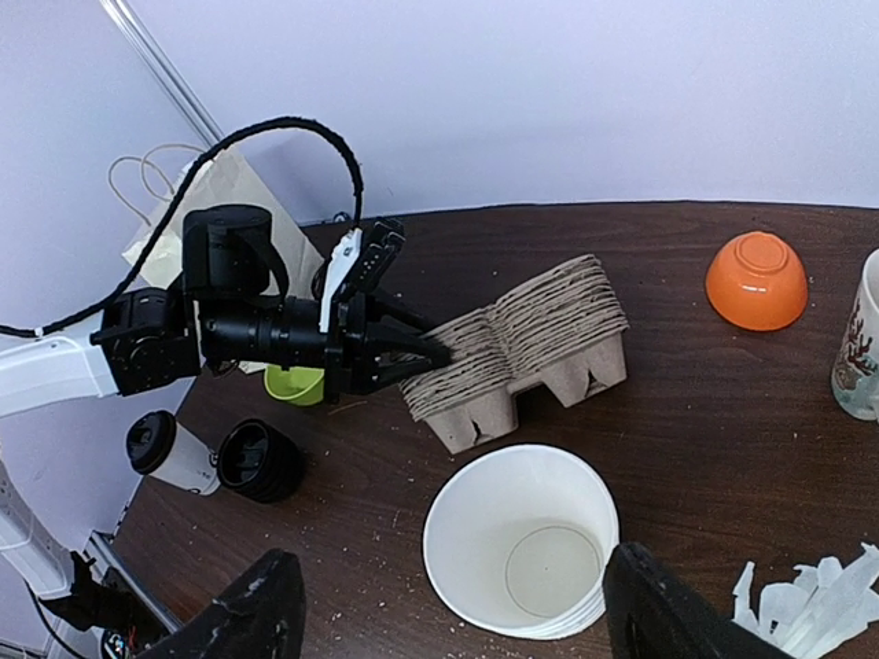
Operator: Still short of the orange bowl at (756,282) after the jaws advance 5.9 in straight ahead?
Robot: Yes.
Operator: Measure the sideways offset of the orange bowl from the jaws. Use inches.
Robot: 11.7 in to the right.
